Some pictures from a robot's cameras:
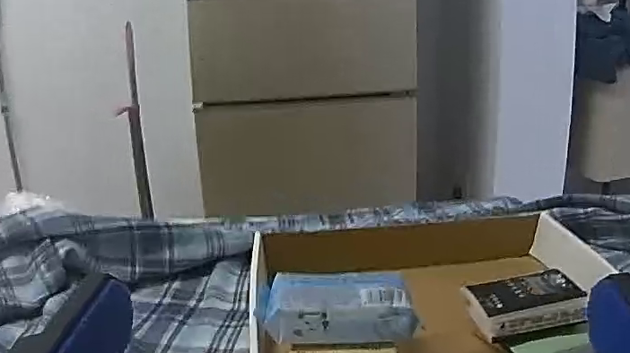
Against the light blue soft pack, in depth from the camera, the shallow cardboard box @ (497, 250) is farther.
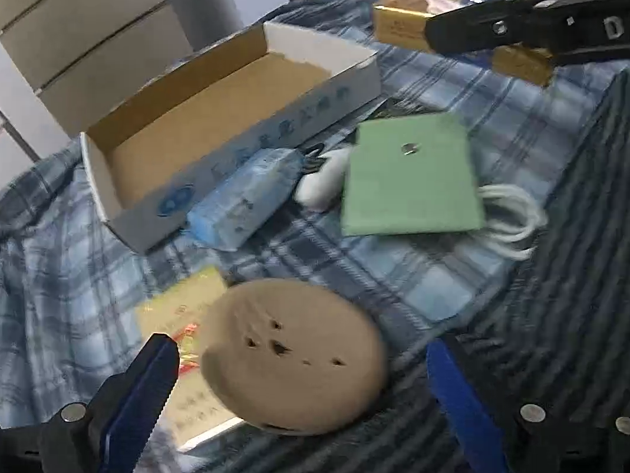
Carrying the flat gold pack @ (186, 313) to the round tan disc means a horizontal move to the right in the frame.
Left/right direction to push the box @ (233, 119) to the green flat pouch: right.
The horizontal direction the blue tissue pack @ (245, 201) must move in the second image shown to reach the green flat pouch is right.
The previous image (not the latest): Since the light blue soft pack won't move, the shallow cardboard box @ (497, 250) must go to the left in the image to meet it.
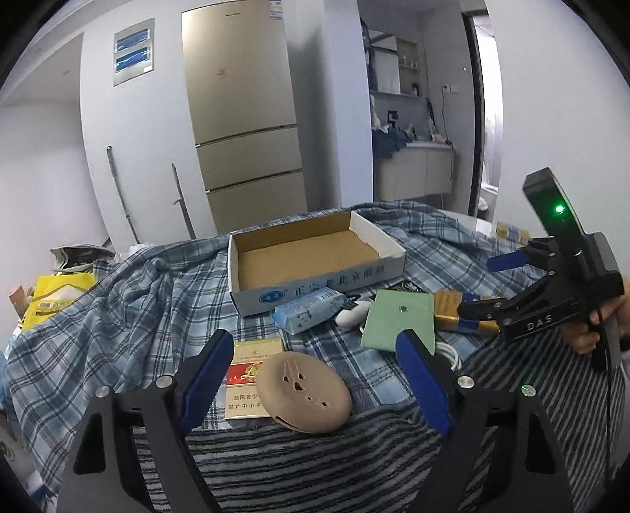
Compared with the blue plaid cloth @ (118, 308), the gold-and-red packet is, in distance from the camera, closer.
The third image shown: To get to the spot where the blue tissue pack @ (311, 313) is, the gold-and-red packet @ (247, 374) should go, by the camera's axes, 6cm to the right, 5cm up and 6cm forward.
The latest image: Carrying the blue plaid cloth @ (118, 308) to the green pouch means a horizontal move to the right in the frame.
